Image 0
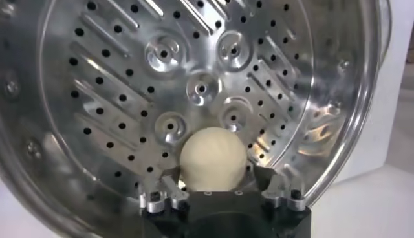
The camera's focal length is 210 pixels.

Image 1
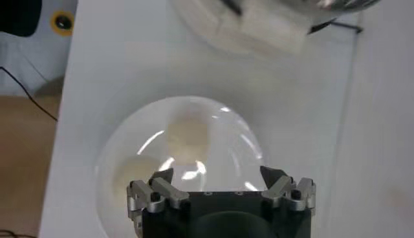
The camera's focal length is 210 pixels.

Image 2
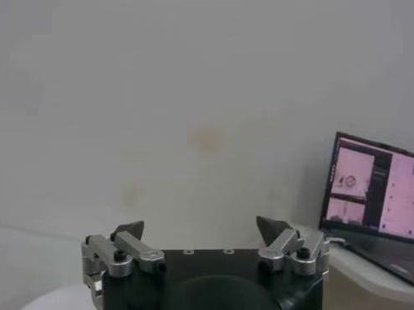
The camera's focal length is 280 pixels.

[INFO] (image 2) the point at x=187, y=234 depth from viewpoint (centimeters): 74
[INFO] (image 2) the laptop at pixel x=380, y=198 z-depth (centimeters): 77
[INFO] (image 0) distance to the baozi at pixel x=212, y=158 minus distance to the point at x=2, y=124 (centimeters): 11
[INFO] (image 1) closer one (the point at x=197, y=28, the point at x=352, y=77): point at x=197, y=28
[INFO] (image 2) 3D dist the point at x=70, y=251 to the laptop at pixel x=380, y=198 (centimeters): 79
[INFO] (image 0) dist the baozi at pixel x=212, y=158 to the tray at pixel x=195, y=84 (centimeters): 8
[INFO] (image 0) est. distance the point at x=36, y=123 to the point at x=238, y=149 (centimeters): 19
